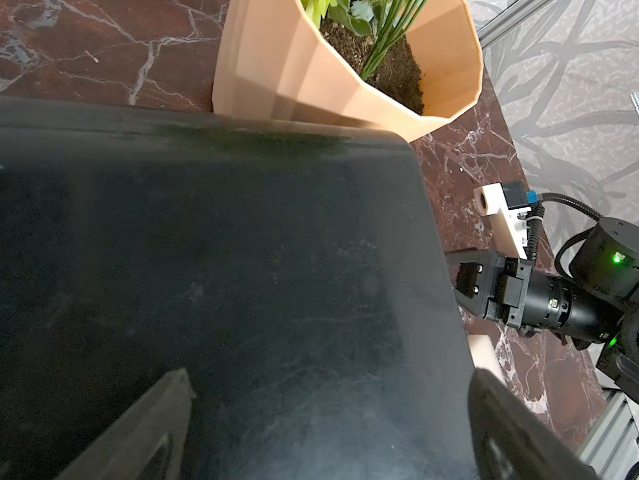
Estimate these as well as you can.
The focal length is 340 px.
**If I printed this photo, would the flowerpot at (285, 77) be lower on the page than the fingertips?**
No.

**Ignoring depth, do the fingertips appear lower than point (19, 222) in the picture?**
Yes.

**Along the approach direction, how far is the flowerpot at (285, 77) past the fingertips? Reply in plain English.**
The along-axis distance from the fingertips to the flowerpot at (285, 77) works out to 16.1 centimetres.

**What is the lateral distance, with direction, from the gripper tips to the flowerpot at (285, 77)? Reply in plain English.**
Lining my fingers up with the flowerpot at (285, 77) takes a sideways move of 2.5 centimetres to the left.

